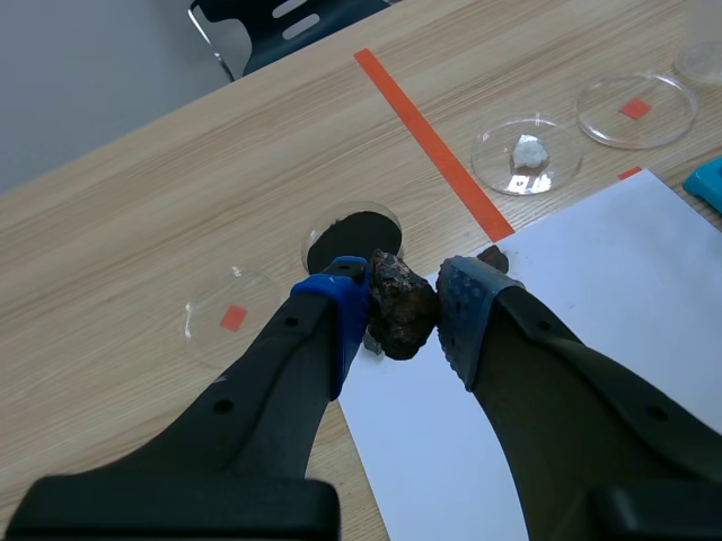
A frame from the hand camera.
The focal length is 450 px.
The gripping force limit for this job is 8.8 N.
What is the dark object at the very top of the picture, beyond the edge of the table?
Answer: A chair
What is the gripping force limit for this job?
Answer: 8.8 N
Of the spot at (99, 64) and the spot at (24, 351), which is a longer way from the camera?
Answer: The spot at (99, 64).
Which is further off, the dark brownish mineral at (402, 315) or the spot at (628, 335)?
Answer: The spot at (628, 335).
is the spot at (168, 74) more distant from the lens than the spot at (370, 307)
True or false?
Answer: True.
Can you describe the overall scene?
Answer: A two-fingered gripper is holding a dark brown rock above a light wooden table. On the table are a sheet of white paper, a strip of orange-red tape and several clear shallow dishes, some with material in them. Part of a dark chair is visible beyond the table edge.
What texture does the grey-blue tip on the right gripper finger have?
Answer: It is covered in small dots or bumps.
